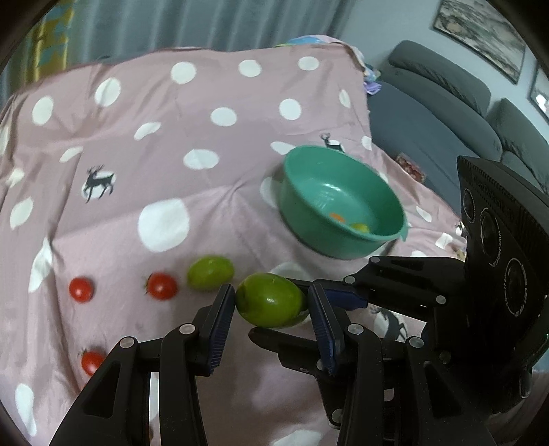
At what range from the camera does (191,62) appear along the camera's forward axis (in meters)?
0.389

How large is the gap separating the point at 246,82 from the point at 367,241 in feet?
1.752

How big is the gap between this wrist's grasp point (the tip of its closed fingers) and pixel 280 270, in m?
0.097

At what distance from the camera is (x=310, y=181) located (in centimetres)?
36.8

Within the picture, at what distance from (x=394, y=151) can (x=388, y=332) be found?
0.631m

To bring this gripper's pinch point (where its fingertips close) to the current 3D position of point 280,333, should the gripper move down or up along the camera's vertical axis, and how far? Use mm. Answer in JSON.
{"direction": "down", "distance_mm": 18}

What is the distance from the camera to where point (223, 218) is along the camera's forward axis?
25.6cm

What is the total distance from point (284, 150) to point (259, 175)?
17.4cm

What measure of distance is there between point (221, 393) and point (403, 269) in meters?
0.181

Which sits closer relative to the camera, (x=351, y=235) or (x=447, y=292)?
(x=447, y=292)

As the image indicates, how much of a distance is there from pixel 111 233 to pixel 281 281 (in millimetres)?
211

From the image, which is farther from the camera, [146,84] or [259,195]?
[146,84]

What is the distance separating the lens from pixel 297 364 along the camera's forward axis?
91 mm

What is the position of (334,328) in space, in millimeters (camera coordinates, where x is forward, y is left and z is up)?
(77, -25, -38)

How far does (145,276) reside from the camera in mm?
200

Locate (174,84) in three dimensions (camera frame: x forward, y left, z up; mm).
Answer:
(387, 246, 375)

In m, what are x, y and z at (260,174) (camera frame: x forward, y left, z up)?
(0.327, 0.019, 0.095)

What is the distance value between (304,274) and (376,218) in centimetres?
21.2

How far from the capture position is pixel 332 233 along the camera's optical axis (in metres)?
0.239

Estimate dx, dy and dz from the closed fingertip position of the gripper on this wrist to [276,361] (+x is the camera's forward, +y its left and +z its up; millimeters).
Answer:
(48, -3, -87)

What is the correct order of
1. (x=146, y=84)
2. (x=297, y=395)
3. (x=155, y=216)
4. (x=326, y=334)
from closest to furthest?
1. (x=326, y=334)
2. (x=297, y=395)
3. (x=155, y=216)
4. (x=146, y=84)

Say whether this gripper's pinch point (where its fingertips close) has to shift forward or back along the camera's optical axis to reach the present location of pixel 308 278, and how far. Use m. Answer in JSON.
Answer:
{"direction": "forward", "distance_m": 0.087}

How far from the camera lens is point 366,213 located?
366 millimetres

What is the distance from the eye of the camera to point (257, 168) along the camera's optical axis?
380 mm

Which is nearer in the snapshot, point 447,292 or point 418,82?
point 447,292

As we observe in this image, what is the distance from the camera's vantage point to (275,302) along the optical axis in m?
0.107

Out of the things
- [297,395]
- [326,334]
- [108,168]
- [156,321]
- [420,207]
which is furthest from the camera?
[420,207]
